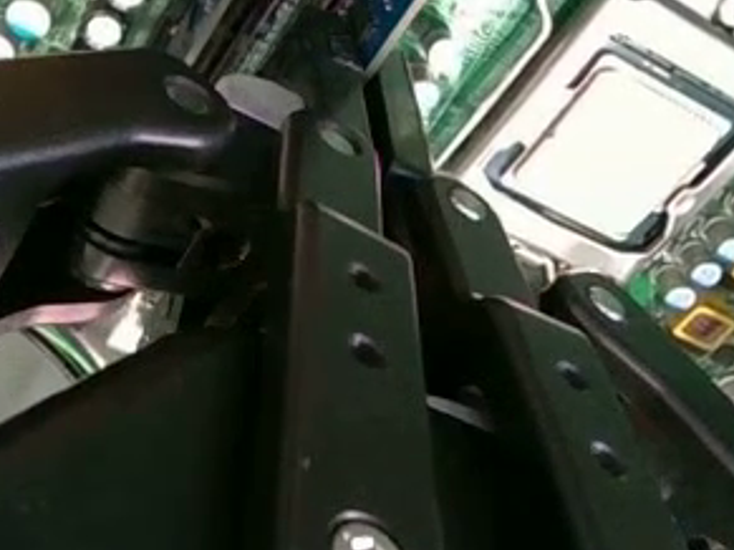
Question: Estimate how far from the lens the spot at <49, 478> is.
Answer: The camera sees the spot at <49, 478> at a depth of 69 mm.

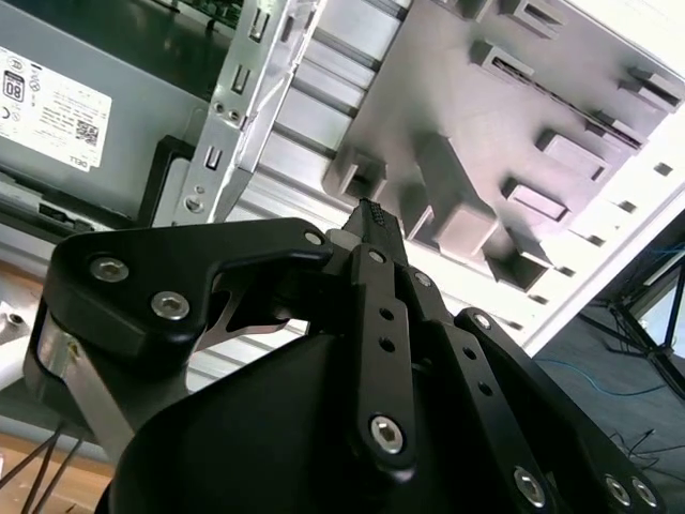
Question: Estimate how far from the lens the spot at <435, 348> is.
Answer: The camera sees the spot at <435, 348> at a depth of 101 mm.

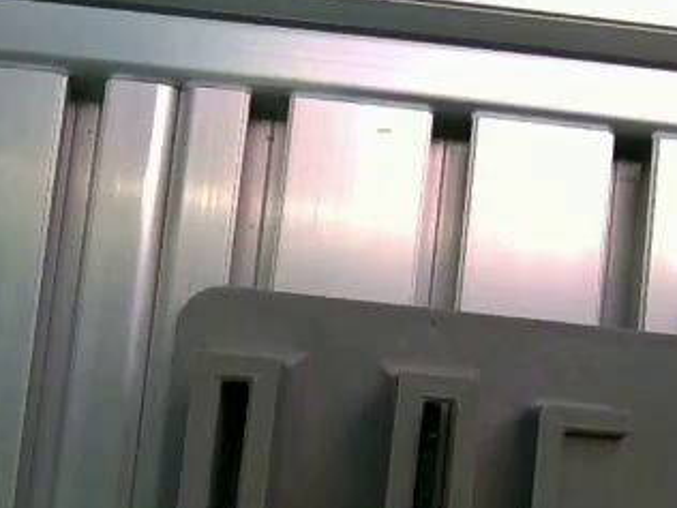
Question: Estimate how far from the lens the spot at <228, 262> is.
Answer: The camera sees the spot at <228, 262> at a depth of 181 mm.

